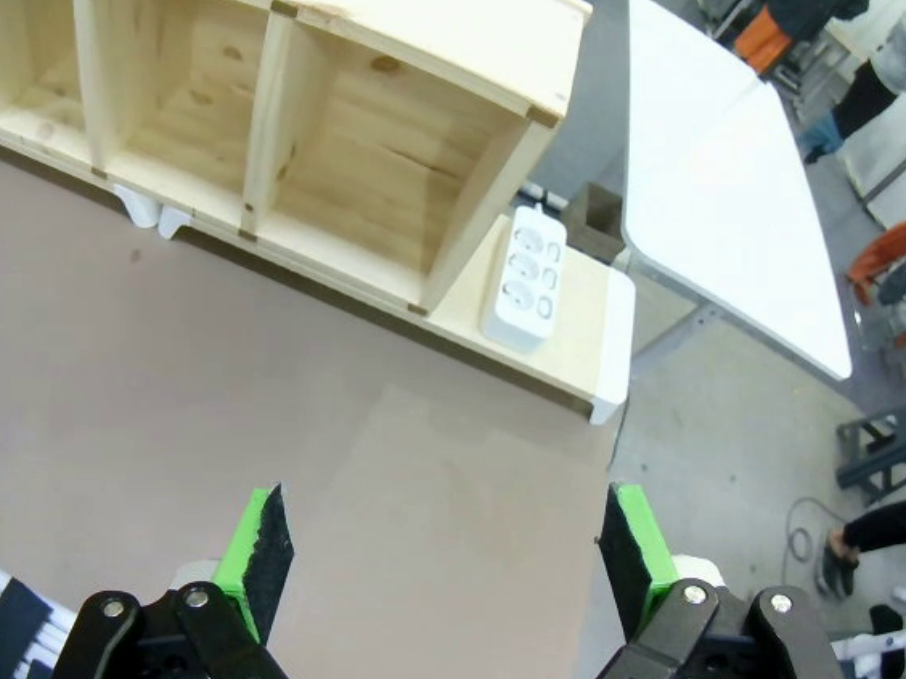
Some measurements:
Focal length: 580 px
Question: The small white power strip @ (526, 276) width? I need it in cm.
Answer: 7.3cm, roughly.

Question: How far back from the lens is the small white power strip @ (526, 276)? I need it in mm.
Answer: Roughly 626mm from the viewpoint.

